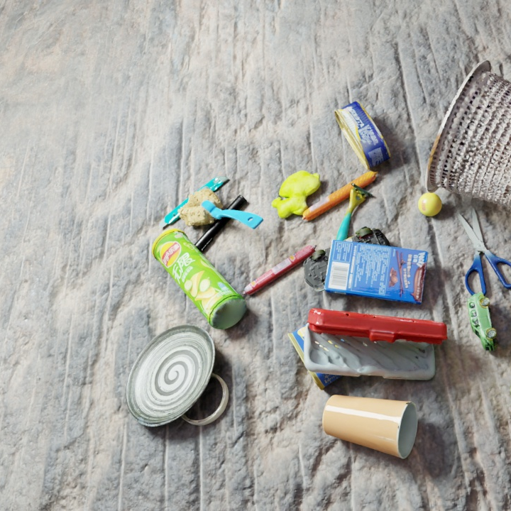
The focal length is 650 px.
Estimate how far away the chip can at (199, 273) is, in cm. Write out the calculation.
Edges: (158, 236), (237, 323)
True size across the view: about 20.6 cm
Apparent size = sqrt((237 - 158)^2 + (323 - 236)^2) = 118 px
Depth = focal length * true size / apparent size = 650 * 20.6 / 118 = 113.5 cm
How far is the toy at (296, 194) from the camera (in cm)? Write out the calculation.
Edges: (308, 172), (281, 218)
True size across the view: about 10.0 cm
Apparent size = sqrt((308 - 281)^2 + (218 - 172)^2) = 53 px
Depth = focal length * true size / apparent size = 650 * 10.0 / 53 = 122.6 cm
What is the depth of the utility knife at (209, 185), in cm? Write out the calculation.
Edges: (160, 225), (225, 176)
True size across the view: about 16.0 cm
Apparent size = sqrt((225 - 160)^2 + (225 - 176)^2) = 81 px
Depth = focal length * true size / apparent size = 650 * 16.0 / 81 = 128.4 cm
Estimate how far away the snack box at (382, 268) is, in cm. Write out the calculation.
Edges: (328, 263), (425, 276)
True size across the view: about 15.7 cm
Apparent size = sqrt((425 - 328)^2 + (276 - 263)^2) = 98 px
Depth = focal length * true size / apparent size = 650 * 15.7 / 98 = 104.1 cm
